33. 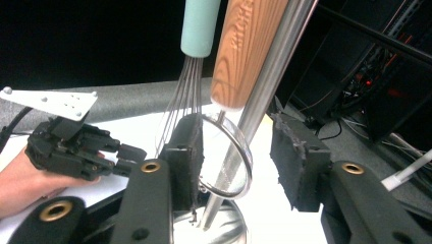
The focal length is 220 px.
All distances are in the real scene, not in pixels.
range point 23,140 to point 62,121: 23 cm
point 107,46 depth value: 115 cm
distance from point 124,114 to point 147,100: 17 cm
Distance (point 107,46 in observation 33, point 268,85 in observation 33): 121 cm
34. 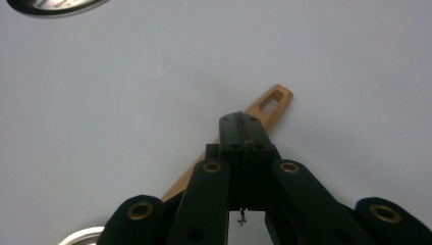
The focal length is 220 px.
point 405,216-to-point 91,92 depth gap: 12 cm
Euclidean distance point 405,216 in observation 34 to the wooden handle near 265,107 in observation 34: 10 cm
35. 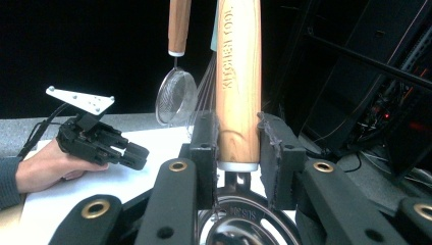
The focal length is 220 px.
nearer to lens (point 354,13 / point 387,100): point 354,13
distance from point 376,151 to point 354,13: 126 cm
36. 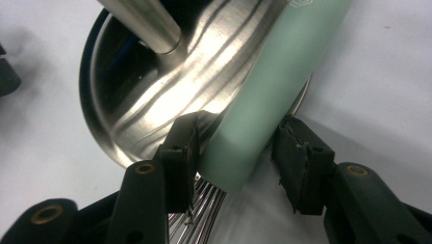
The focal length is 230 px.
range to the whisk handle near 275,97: 10 cm
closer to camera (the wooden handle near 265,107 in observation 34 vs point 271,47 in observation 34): the wooden handle near 265,107 in observation 34
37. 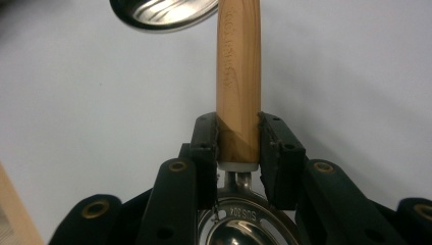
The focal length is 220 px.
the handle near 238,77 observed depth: 10 cm
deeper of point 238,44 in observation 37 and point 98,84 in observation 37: point 98,84 in observation 37
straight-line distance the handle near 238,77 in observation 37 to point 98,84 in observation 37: 16 cm
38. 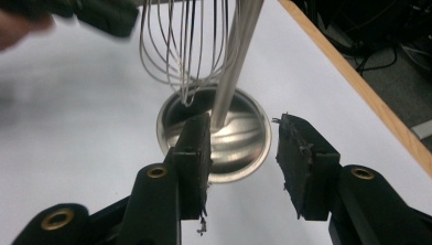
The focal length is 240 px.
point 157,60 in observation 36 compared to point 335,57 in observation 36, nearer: point 335,57 in observation 36
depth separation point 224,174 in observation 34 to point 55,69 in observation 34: 12 cm
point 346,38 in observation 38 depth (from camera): 150 cm
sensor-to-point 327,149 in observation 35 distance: 161 cm
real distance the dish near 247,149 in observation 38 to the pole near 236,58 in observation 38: 13 cm
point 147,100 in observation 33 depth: 135 cm
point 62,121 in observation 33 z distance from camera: 25 cm
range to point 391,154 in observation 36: 10 cm
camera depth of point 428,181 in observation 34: 13 cm
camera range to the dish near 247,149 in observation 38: 30 cm
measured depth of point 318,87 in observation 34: 17 cm
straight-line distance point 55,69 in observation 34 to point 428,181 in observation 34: 29 cm
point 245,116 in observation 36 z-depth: 10 cm
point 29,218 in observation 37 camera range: 18 cm
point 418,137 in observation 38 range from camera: 117 cm
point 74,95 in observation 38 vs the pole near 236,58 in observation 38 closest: the pole near 236,58 in observation 38
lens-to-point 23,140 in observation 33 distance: 39 cm
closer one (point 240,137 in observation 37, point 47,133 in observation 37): point 240,137 in observation 37
